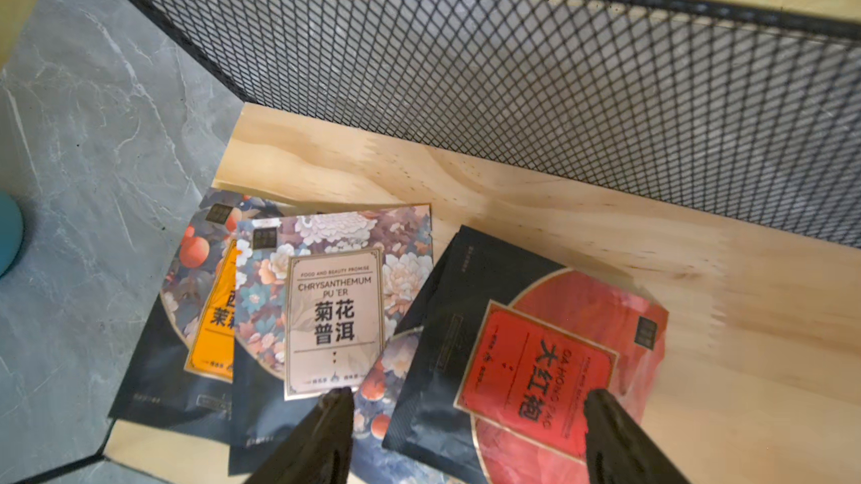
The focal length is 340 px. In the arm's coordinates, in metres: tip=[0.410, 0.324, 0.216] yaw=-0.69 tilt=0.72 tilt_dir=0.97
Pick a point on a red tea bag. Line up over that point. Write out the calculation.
Red tea bag: pixel (543, 370)
Where the gripper would land: (470, 384)
Error right in the picture ≈ 0.027 m
Error up in the picture ≈ 0.005 m
Picture right, in the arm's axes = (cos(yaw), sin(yaw)) = (cos(-0.69), sin(-0.69)) = (0.771, -0.637)
Picture up, in the arm's axes = (-sin(yaw), cos(yaw)) = (0.637, 0.771)
Move = error right * picture right + error up * picture up = 0.027 * (0.771, -0.637) + 0.005 * (0.637, 0.771) = (0.024, -0.013) m
Target = tip + move = (0.410, 0.324) + (0.024, -0.013) = (0.434, 0.311) m
Length of the move = sqrt(0.024^2 + (-0.013)^2) = 0.027 m
Lined up to begin with (within 0.02 m)? 0.027 >= 0.02, so no
